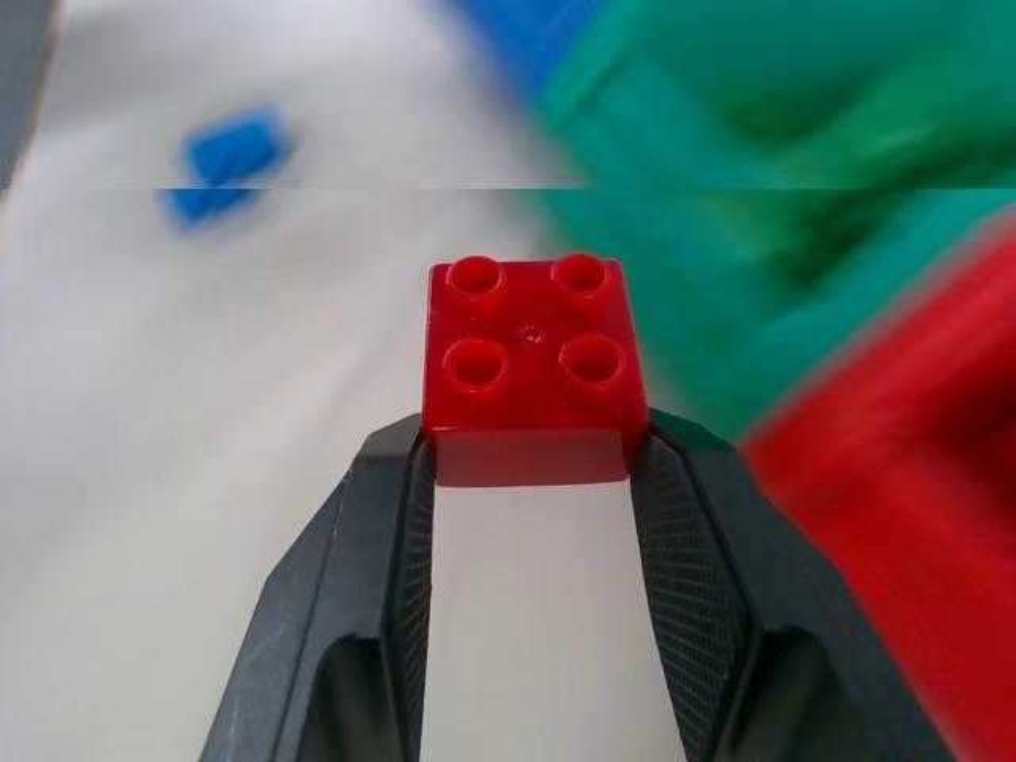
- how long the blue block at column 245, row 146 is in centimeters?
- ~3.8 centimetres.
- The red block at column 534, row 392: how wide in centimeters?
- ~3.1 centimetres.
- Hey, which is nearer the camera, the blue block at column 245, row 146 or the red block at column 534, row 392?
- The red block.
